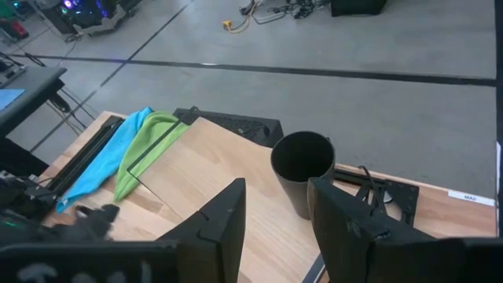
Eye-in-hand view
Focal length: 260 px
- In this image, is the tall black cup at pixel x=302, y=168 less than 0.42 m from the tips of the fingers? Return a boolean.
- true
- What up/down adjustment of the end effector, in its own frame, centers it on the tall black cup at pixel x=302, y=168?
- 0.110 m down
